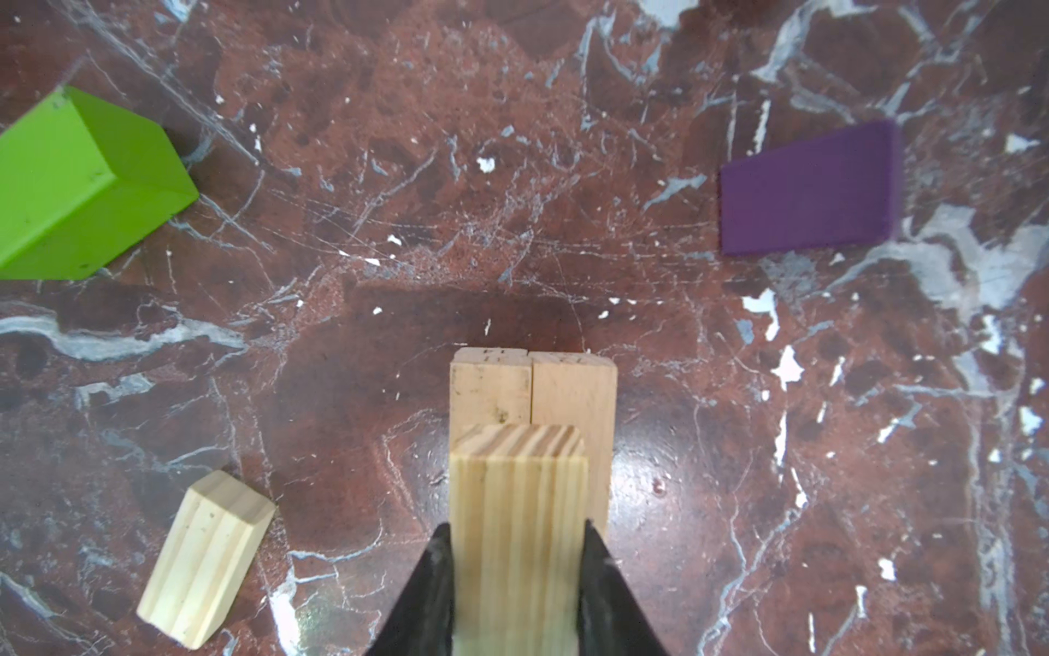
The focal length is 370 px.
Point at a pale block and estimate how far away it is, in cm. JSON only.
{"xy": [489, 381], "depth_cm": 11.1}
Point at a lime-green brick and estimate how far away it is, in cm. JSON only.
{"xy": [96, 181], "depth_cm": 11.3}
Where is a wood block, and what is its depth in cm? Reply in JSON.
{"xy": [224, 515], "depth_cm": 14.1}
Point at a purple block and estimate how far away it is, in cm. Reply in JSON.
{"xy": [810, 194], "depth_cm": 10.8}
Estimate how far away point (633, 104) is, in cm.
12.6
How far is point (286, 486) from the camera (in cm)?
15.3
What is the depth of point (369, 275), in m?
0.14
